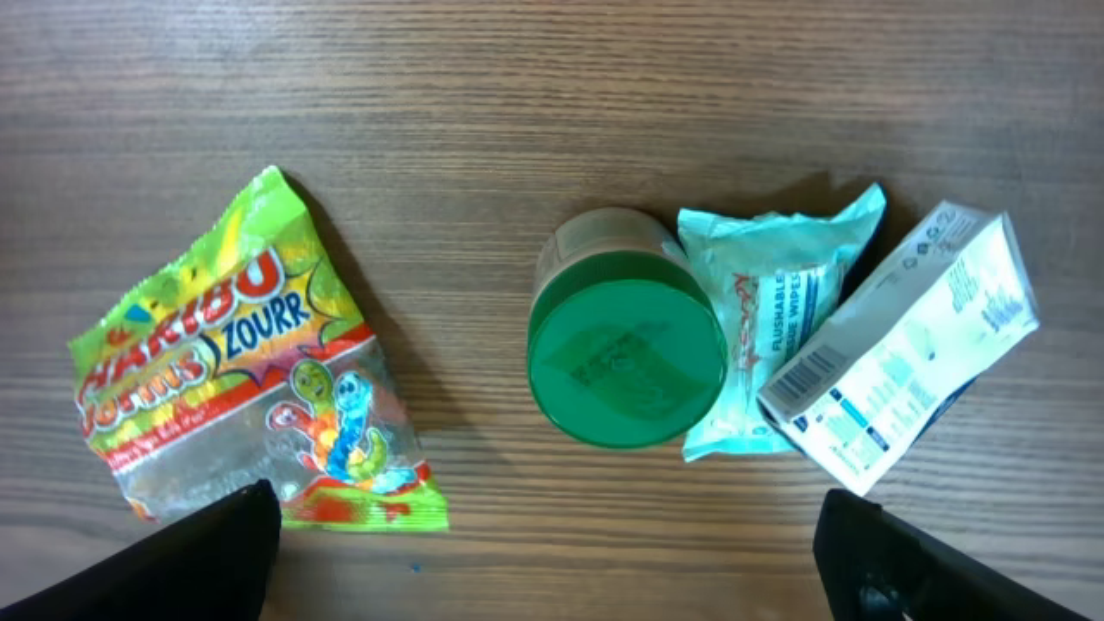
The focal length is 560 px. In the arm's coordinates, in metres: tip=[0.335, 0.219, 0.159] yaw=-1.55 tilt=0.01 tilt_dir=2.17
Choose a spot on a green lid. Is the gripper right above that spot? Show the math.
Green lid: at (627, 337)
Spot straight below the gripper: (551, 285)
Offset right in the image ≈ 0.025 m
Offset up in the image ≈ -0.013 m
Image right, in the arm's axes = (cos(yaw), sin(yaw)) = (cos(-1.55), sin(-1.55)) = (0.021, -1.000)
Image up, in the arm's axes = (-sin(yaw), cos(yaw)) = (1.000, 0.021)
Move = offset right × image right + offset up × image up = 0.025 × (0.021, -1.000) + (-0.013) × (1.000, 0.021) = (-0.012, -0.025) m
New position = tip + move = (0.335, 0.219) + (-0.012, -0.025) = (0.323, 0.194) m
Length of the move = √((-0.012)² + (-0.025)²) = 0.028 m
Lined up (within 0.02 m)? 0.028 ≥ 0.02, so no
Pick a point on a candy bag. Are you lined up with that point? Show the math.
Candy bag: at (235, 388)
Spot straight below the gripper: (551, 285)
Offset right in the image ≈ -0.131 m
Offset up in the image ≈ -0.055 m
Image right, in the arm's axes = (cos(yaw), sin(yaw)) = (cos(-1.55), sin(-1.55)) = (0.021, -1.000)
Image up, in the arm's axes = (-sin(yaw), cos(yaw)) = (1.000, 0.021)
Move = offset right × image right + offset up × image up = -0.131 × (0.021, -1.000) + (-0.055) × (1.000, 0.021) = (-0.058, 0.130) m
New position = tip + move = (0.335, 0.219) + (-0.058, 0.130) = (0.277, 0.349) m
Length of the move = √((-0.058)² + 0.130²) = 0.142 m
Lined up (within 0.02 m)? 0.142 ≥ 0.02, so no
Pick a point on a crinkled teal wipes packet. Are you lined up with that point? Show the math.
Crinkled teal wipes packet: at (771, 261)
Spot straight below the gripper: (551, 285)
Offset right in the image ≈ 0.087 m
Offset up in the image ≈ -0.004 m
Image right, in the arm's axes = (cos(yaw), sin(yaw)) = (cos(-1.55), sin(-1.55)) = (0.021, -1.000)
Image up, in the arm's axes = (-sin(yaw), cos(yaw)) = (1.000, 0.021)
Move = offset right × image right + offset up × image up = 0.087 × (0.021, -1.000) + (-0.004) × (1.000, 0.021) = (-0.002, -0.087) m
New position = tip + move = (0.335, 0.219) + (-0.002, -0.087) = (0.333, 0.132) m
Length of the move = √((-0.002)² + (-0.087)²) = 0.087 m
Lined up (within 0.02 m)? 0.087 ≥ 0.02, so no
